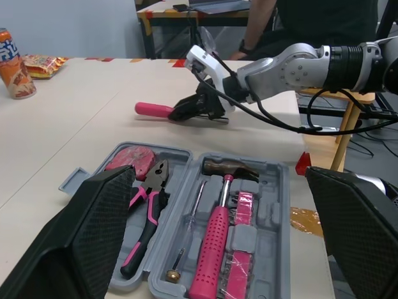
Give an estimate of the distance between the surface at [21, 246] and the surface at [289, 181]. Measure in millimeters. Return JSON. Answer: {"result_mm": 326}
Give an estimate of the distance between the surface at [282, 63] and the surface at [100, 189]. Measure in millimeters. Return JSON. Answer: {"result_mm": 332}
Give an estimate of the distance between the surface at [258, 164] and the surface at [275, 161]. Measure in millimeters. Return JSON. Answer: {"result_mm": 23}
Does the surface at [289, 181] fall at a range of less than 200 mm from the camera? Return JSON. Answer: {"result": false}
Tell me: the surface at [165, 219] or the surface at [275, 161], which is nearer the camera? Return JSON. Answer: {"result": "surface at [165, 219]"}
